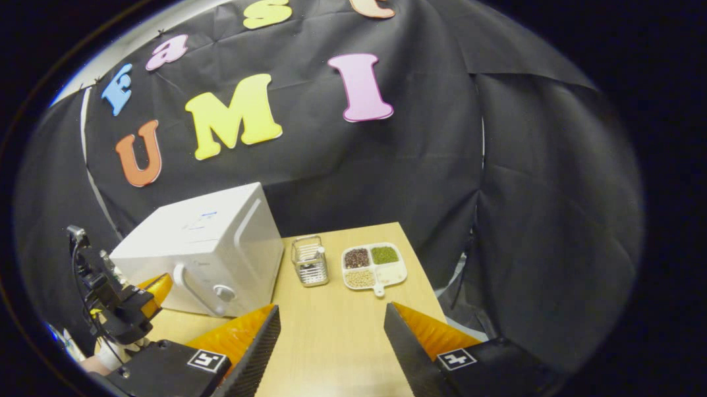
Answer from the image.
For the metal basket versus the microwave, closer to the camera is the microwave.
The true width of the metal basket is 3.0in.
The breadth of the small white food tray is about 6.6in.
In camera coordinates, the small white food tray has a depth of 20.2in.
